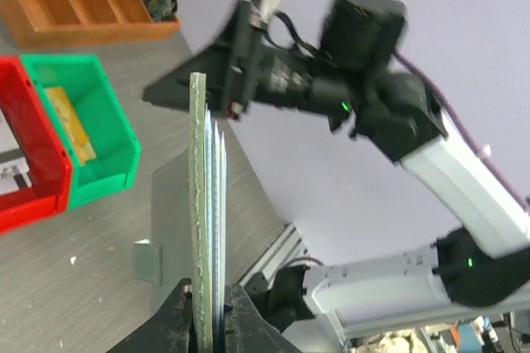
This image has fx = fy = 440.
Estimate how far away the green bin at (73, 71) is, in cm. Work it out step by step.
True size ≈ 18.4 cm
Edges: (65, 56), (109, 195)
Size in pixels = √((109 - 65)² + (195 - 56)²) = 146 px
Distance from the camera = focal length · true size / size in pixels = 440 · 18.4 / 146 = 55.5 cm
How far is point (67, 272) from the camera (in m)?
0.545
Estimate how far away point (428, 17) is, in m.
0.719
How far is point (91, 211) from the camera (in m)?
0.599
